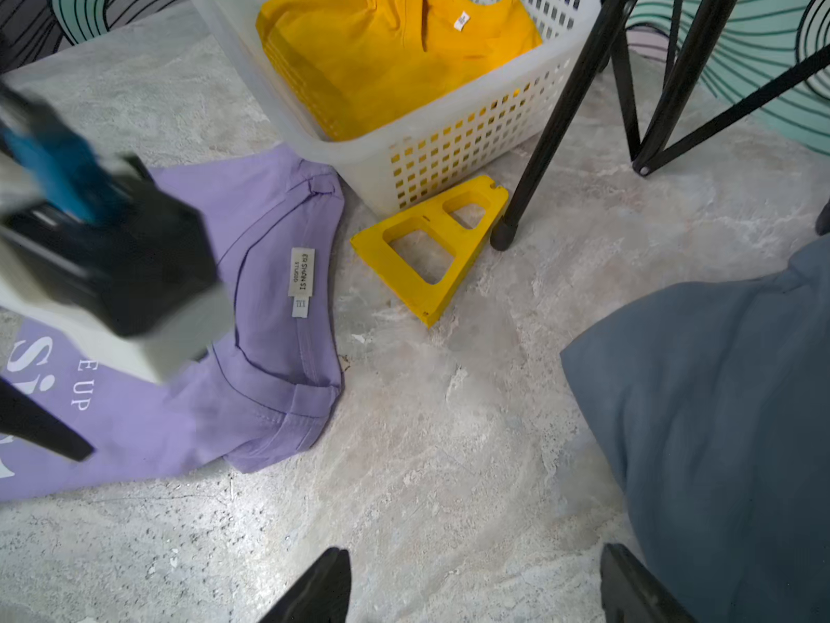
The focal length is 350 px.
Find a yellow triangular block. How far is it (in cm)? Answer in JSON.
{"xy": [428, 216], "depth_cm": 28.2}
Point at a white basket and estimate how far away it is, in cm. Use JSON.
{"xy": [404, 162], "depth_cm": 23.7}
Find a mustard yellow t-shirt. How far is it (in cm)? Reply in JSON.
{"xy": [365, 58], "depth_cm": 34.8}
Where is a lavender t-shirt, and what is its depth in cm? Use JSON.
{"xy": [244, 407], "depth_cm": 23.9}
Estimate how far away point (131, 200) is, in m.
0.100
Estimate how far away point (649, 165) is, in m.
0.297
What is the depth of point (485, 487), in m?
0.223
